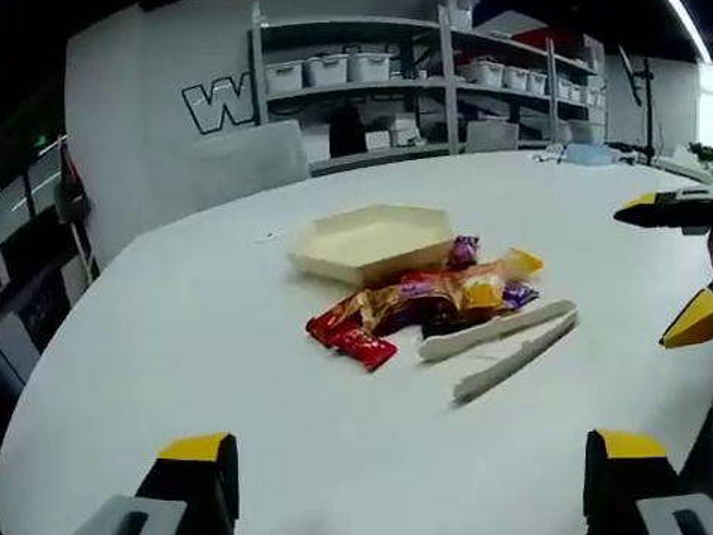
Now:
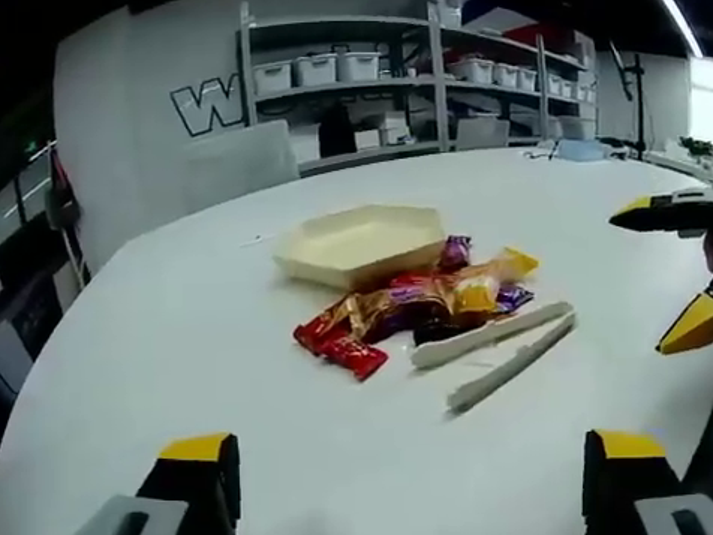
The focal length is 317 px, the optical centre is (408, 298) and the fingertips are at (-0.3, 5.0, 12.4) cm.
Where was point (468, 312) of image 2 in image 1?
[474, 308]
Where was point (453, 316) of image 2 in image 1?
[460, 312]
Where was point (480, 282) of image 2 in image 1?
[486, 280]
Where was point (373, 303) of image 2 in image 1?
[383, 298]
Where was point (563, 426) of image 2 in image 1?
[565, 425]
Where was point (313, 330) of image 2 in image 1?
[325, 323]
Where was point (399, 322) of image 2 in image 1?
[407, 317]
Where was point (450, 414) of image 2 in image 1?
[454, 404]
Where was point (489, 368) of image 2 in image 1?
[494, 361]
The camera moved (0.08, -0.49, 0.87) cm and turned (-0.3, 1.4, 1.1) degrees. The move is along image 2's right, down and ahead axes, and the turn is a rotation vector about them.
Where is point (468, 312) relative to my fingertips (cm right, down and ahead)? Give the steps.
Same point in image 1: (474, 308)
Lens distortion: small
With the camera's turn undone = (474, 308) rotated by (0.3, -1.4, -1.1) degrees = (466, 305)
Parallax in y = 305 − 312 = -7 px, too small to triangulate
Depth ≈ 24.1 cm
Right of the camera = (x − centre x) × depth / focal length = (468 − 408) × 24.1 / 317 = 4.6 cm
Down from the camera = (y − centre y) × depth / focal length = (312 − 298) × 24.1 / 317 = 1.1 cm
Offset = (right, down, depth) − fingertips = (4.6, 1.1, 24.1) − (-0.3, 5.0, 12.4) = (4.9, -3.9, 11.7) cm
Would the fingertips close on that exact spot? no
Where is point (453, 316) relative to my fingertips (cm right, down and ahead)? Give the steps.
Same point in image 1: (460, 312)
Lens distortion: small
With the camera's turn undone = (460, 312) rotated by (0.3, -1.4, -1.1) degrees = (452, 309)
Parallax in y = 309 − 316 = -7 px, too small to triangulate
Depth ≈ 24.6 cm
Right of the camera = (x − centre x) × depth / focal length = (453 − 408) × 24.6 / 317 = 3.5 cm
Down from the camera = (y − centre y) × depth / focal length = (316 − 298) × 24.6 / 317 = 1.4 cm
Offset = (right, down, depth) − fingertips = (3.5, 1.4, 24.6) − (-0.3, 5.0, 12.4) = (3.8, -3.6, 12.2) cm
Would the fingertips close on that exact spot? no
